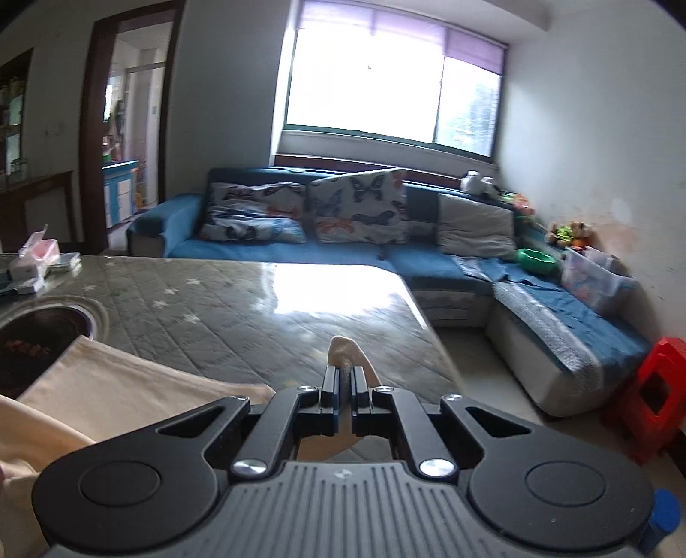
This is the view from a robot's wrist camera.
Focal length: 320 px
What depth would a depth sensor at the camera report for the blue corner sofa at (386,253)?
1.77 m from the camera.
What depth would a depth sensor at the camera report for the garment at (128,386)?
0.27 m from the camera.
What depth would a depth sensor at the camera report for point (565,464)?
0.05 m from the camera.
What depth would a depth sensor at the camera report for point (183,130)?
1.75 m from the camera.
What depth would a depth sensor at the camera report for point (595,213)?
1.53 m from the camera.
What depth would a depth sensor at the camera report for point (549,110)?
1.81 m from the camera.
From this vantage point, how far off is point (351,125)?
The depth is 2.52 m.
